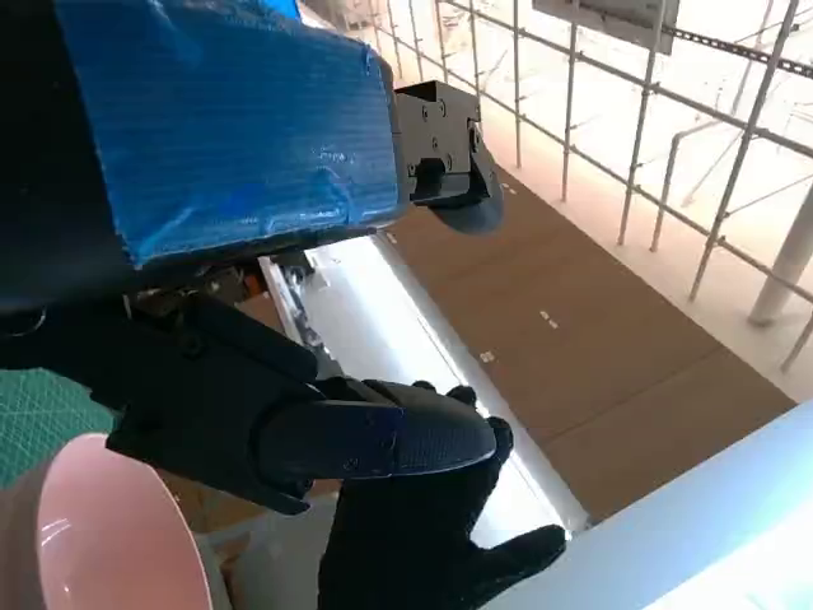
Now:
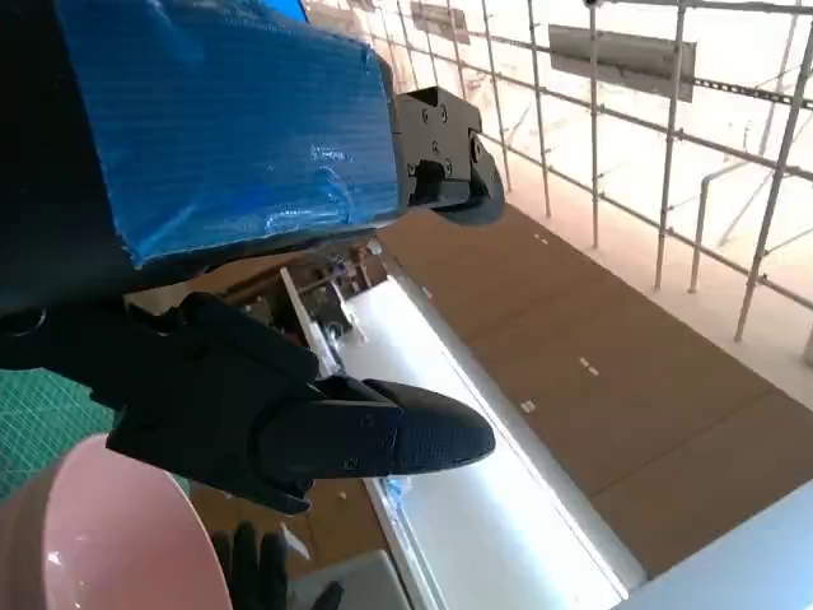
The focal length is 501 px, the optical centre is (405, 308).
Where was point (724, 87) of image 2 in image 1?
[705, 40]
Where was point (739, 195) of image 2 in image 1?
[708, 155]
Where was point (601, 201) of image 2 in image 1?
[572, 154]
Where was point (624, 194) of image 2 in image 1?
[595, 148]
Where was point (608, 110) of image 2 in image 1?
[587, 58]
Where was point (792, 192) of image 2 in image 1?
[758, 155]
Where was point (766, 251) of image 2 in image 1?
[727, 213]
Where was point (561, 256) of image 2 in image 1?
[529, 208]
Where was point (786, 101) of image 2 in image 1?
[764, 59]
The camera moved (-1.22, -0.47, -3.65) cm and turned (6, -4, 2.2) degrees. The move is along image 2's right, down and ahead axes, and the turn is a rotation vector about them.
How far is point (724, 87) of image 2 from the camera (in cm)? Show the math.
Same point in image 1: (705, 40)
Lens distortion: small
With the camera's turn undone = (705, 40) rotated by (-6, 4, -2.2) degrees = (728, 83)
Disparity in x = 728 - 724 = 4 px, too small to triangulate
Estimated depth ≈ 235.1 cm
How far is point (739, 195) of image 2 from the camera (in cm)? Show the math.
Same point in image 1: (708, 155)
Lens distortion: small
With the camera's turn undone = (708, 155) rotated by (-6, 4, -2.2) degrees = (743, 193)
Disparity in x = 743 - 739 = 4 px, too small to triangulate
Estimated depth ≈ 258.3 cm
